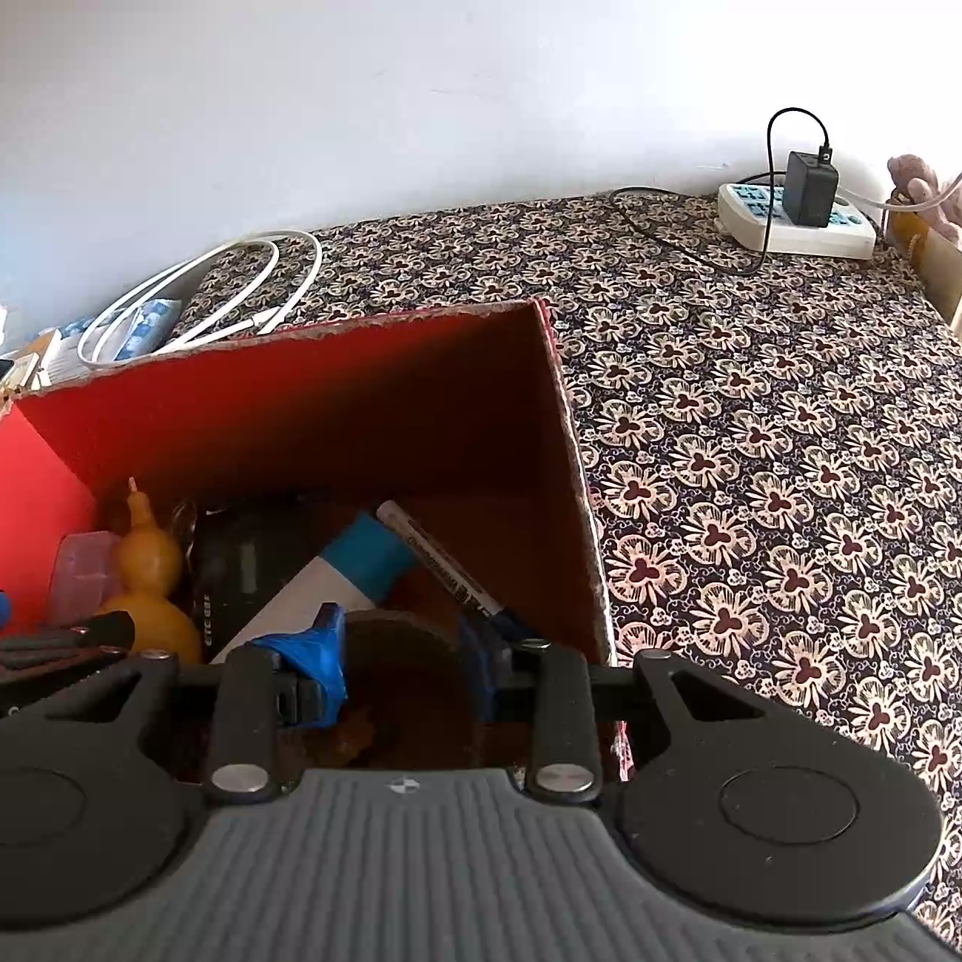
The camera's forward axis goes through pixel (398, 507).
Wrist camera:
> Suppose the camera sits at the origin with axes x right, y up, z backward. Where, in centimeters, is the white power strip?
(41.8, 23.3, -35.7)
